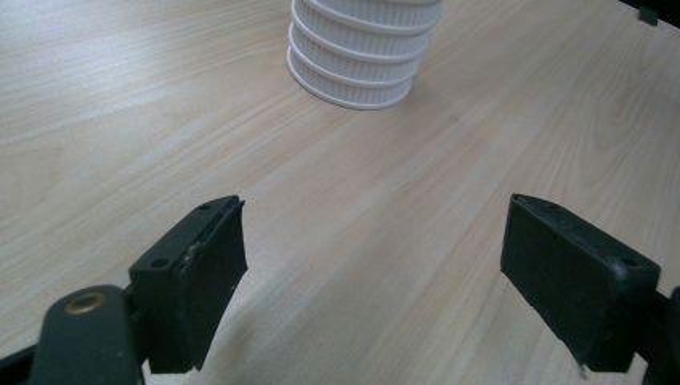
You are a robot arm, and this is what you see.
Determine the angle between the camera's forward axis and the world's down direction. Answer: About 38°.
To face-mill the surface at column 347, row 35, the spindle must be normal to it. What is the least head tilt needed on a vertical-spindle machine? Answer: About 89°.
